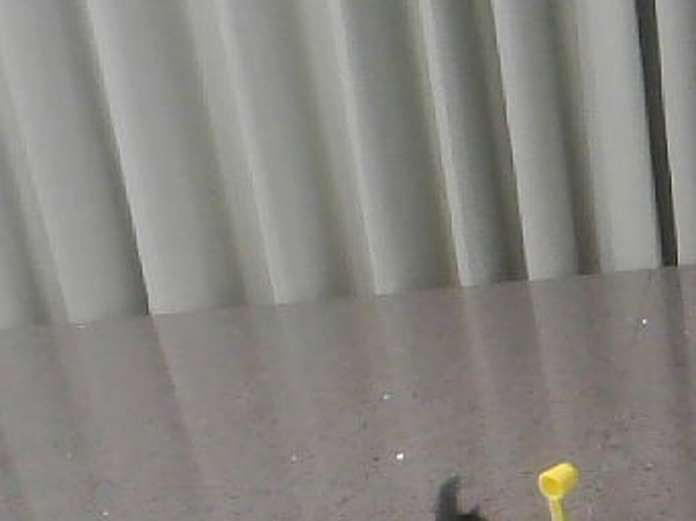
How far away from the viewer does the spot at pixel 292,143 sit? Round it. 124 cm
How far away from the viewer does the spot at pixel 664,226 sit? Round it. 112 cm
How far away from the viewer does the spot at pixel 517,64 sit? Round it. 111 cm
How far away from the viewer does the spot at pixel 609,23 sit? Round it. 106 cm
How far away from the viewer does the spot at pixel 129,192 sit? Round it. 131 cm
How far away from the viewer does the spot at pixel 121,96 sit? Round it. 127 cm
